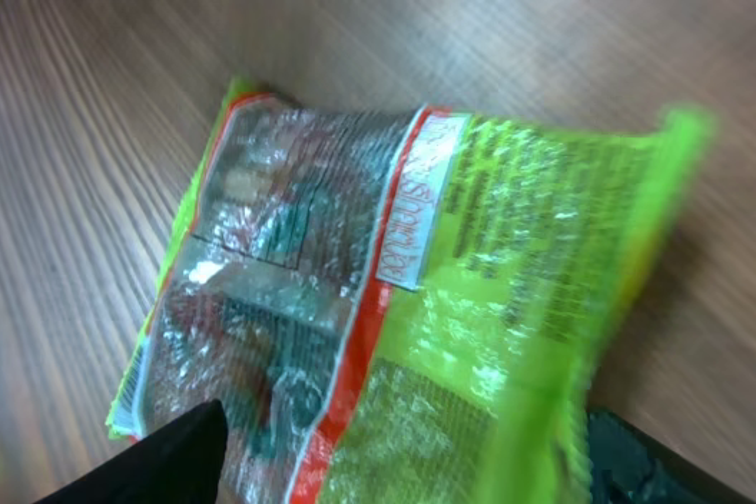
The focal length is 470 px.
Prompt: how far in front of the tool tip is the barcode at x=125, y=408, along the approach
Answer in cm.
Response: 4.9

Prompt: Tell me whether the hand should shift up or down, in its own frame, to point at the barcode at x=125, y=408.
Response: down

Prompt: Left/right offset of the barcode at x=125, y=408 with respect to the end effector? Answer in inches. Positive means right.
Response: -3.7

